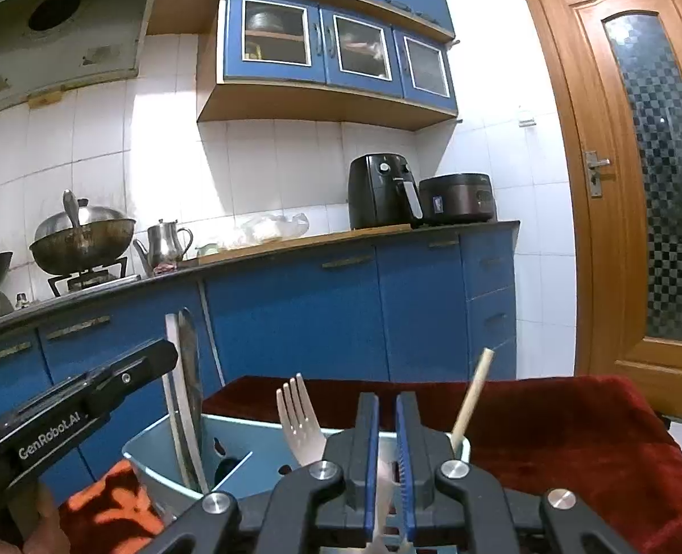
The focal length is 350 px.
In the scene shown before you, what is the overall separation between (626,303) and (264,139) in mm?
1529

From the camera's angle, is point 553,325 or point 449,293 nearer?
point 449,293

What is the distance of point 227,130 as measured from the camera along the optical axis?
47.03 inches

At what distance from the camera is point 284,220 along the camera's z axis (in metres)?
1.07

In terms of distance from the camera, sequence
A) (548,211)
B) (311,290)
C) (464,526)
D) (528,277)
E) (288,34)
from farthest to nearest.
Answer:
(528,277)
(548,211)
(288,34)
(311,290)
(464,526)

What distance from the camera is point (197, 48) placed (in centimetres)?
109.2

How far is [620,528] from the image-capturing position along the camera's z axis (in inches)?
4.91

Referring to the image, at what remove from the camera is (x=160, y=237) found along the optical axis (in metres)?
0.99

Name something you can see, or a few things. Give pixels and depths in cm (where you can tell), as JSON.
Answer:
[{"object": "wooden door", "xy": [660, 186], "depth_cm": 80.8}, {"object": "wooden chopstick", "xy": [470, 397]}, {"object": "fork", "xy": [300, 420], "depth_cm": 14.8}]

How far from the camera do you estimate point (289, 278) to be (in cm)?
80.5

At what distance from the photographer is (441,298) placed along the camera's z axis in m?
1.11

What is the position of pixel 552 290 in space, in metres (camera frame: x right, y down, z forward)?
(0.872, 0.041, 1.258)

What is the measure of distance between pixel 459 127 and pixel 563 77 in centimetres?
57.2

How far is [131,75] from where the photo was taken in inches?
37.20

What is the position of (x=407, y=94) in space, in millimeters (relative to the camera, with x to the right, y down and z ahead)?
(247, -753, 1268)

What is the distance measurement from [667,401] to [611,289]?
20.35 inches

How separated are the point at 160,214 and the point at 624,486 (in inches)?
50.90

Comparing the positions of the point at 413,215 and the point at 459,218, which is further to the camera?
the point at 459,218
